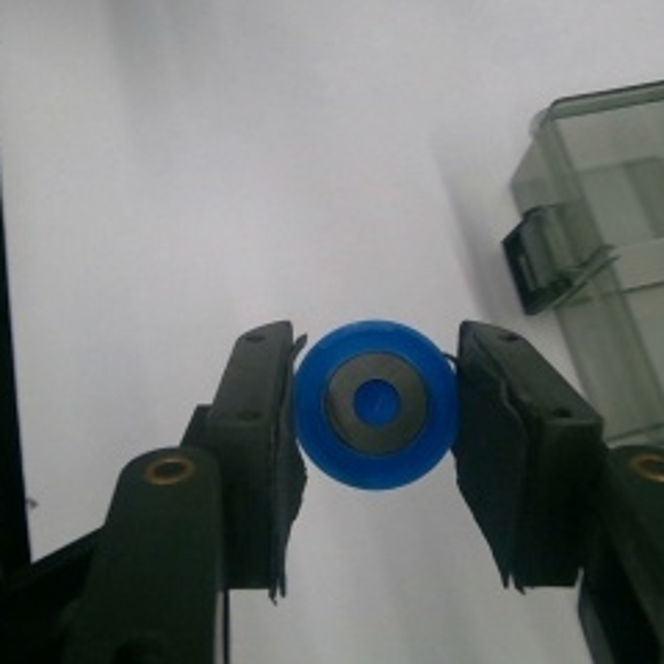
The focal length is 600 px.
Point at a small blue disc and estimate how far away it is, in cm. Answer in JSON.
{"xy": [374, 377], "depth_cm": 8.7}
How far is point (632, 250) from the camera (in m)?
0.160
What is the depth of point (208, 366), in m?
0.190
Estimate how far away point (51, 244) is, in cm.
20.0
